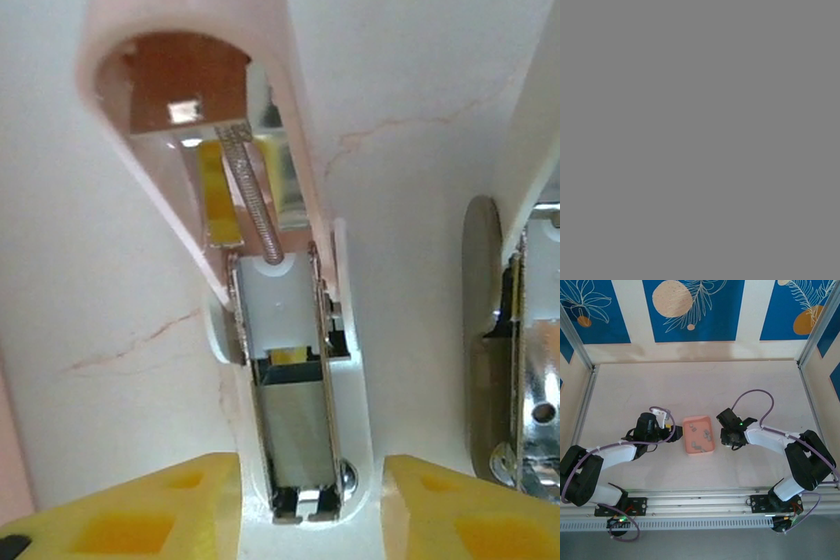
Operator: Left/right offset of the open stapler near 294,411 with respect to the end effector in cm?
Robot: left: 0.3 centimetres
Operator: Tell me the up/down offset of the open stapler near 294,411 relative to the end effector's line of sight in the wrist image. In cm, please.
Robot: up: 0.3 centimetres
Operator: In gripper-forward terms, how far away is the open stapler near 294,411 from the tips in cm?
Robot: 1.4 centimetres
